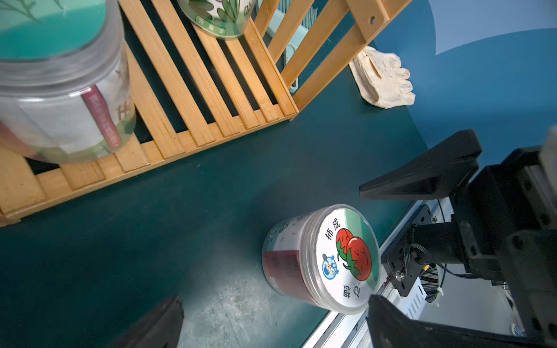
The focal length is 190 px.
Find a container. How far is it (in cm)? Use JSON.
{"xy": [320, 256], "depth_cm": 14.4}
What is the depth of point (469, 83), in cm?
43.7
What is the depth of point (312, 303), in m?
0.160
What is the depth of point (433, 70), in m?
0.466
